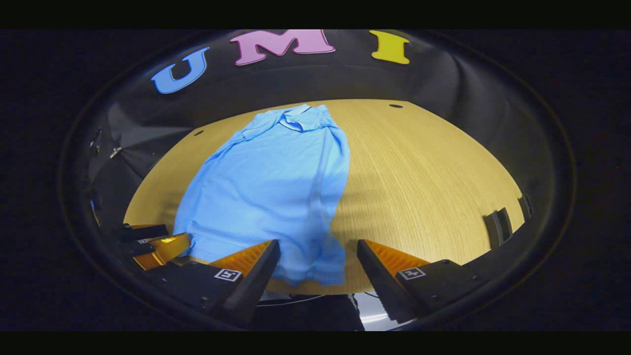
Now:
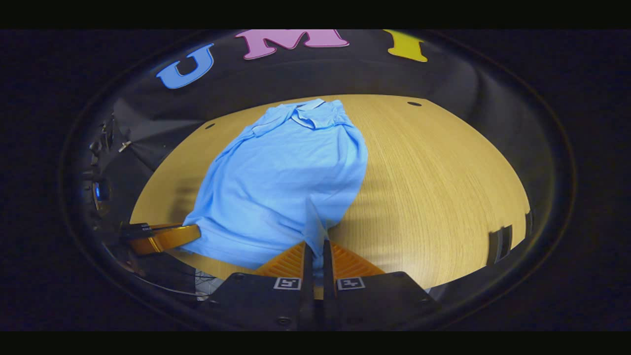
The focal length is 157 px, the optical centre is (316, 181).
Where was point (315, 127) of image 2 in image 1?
[303, 130]
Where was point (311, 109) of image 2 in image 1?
[298, 114]
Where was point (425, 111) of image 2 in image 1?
[406, 112]
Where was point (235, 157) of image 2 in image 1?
[226, 159]
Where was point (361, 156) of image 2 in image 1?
[344, 153]
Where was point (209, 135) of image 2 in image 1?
[198, 142]
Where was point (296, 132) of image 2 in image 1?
[284, 135]
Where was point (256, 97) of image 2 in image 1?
[243, 104]
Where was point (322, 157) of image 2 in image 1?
[311, 156]
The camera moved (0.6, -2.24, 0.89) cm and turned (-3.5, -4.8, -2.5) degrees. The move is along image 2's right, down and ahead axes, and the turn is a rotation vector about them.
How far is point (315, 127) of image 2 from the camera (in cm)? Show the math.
In image 1: (303, 130)
Lens distortion: too large to triangulate
Depth by eye ≈ 34.4 cm
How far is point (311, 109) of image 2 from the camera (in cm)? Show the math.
In image 1: (298, 114)
Lens distortion: too large to triangulate
Depth by eye ≈ 44.2 cm
